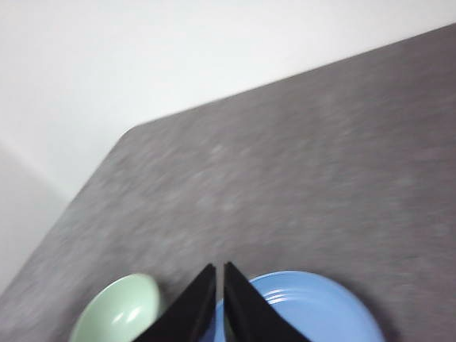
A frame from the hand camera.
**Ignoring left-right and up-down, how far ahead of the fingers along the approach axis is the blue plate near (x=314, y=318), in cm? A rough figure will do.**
19 cm

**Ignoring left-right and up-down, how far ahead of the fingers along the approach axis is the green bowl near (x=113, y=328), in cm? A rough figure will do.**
29 cm

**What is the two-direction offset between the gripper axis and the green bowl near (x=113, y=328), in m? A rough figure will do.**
0.14 m left, then 0.29 m down

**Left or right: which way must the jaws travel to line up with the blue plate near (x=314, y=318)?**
right

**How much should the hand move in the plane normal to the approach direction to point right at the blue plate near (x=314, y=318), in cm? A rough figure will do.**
10 cm right, then 18 cm down

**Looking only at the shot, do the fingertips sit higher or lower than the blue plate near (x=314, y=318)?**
higher

